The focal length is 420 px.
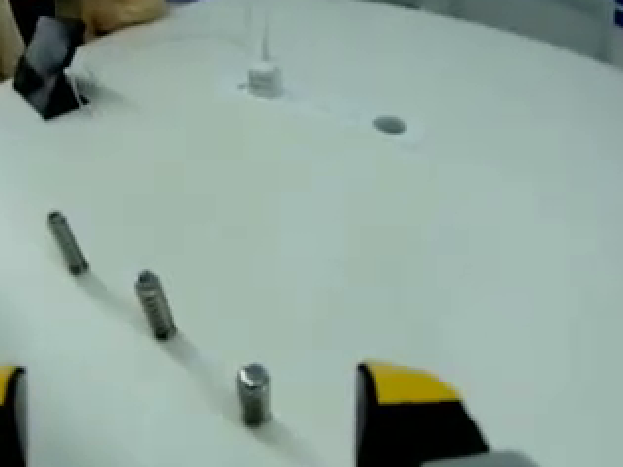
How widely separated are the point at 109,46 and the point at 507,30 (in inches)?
34.75

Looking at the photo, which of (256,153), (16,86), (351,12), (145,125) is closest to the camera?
(256,153)

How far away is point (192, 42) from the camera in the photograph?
0.686m

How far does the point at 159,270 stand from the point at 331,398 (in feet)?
0.521

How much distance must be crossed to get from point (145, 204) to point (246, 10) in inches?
27.47

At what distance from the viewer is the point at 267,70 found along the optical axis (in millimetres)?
479

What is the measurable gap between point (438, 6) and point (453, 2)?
1179 mm

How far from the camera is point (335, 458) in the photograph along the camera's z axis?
0.677 feet

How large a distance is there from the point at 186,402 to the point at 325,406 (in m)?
0.080

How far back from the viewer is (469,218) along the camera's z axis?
1.143 ft

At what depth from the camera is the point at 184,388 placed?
0.230 metres

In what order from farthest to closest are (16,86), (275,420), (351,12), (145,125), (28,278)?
(351,12) → (16,86) → (145,125) → (28,278) → (275,420)

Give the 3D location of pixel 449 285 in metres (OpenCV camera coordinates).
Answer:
(0.104, 0.040, 0.296)

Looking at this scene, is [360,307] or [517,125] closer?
[360,307]

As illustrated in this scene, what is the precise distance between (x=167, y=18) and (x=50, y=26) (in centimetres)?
38.9

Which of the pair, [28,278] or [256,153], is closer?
[28,278]

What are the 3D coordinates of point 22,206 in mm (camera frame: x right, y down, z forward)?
(-281, -20, 338)

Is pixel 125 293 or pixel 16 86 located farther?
pixel 16 86

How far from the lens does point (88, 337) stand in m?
0.247

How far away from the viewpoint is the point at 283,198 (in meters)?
0.363

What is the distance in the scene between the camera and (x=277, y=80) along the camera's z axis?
49.6 cm

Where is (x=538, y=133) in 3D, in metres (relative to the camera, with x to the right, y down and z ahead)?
(0.295, -0.108, 0.459)

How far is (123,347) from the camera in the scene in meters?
0.245
